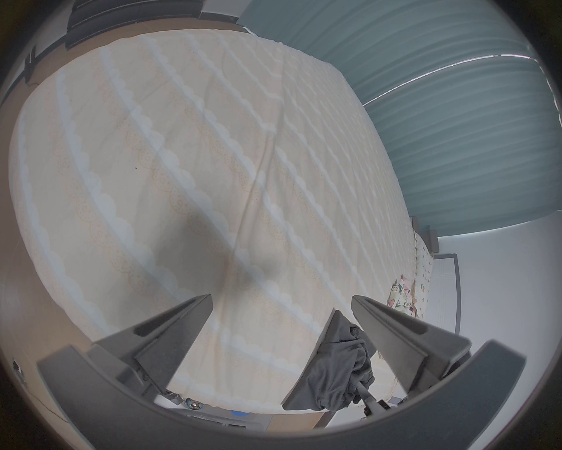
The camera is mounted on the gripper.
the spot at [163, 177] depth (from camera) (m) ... 0.120
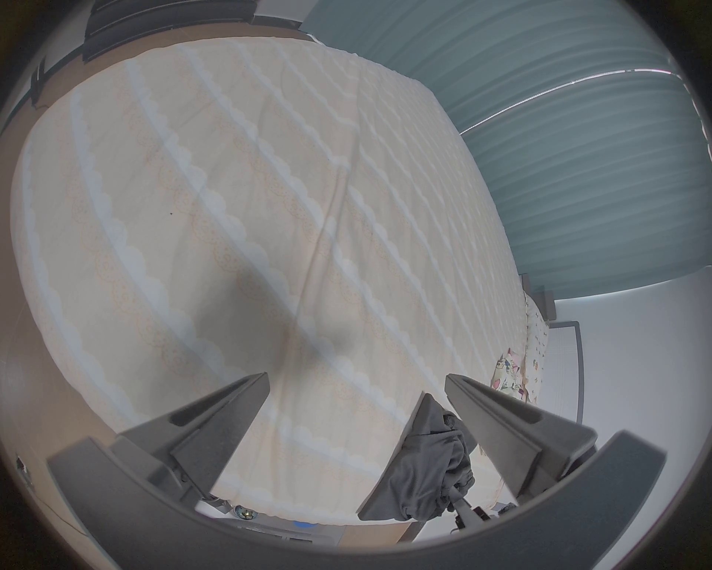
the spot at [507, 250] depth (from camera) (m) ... 0.915
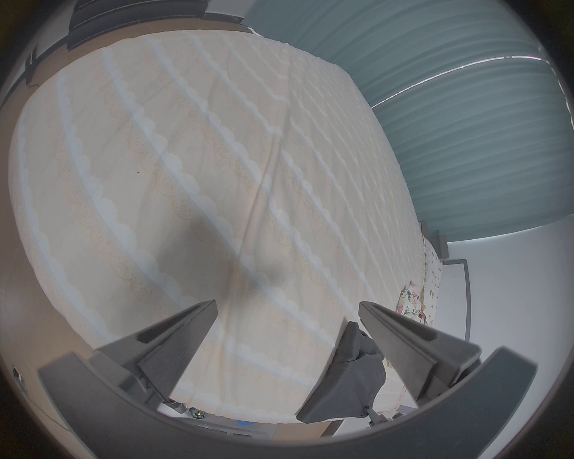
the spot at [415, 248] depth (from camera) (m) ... 0.827
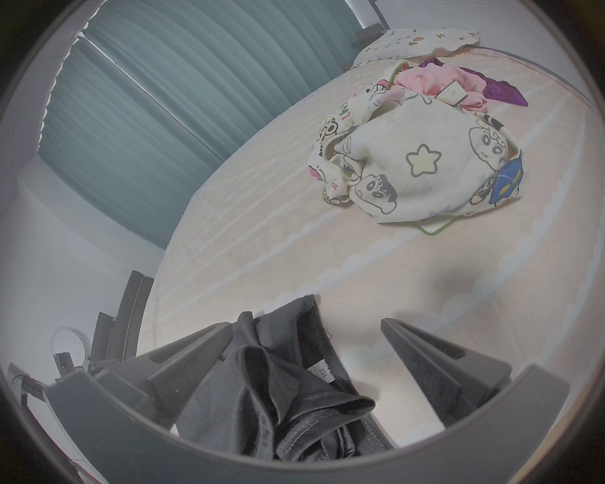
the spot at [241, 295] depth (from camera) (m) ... 0.222
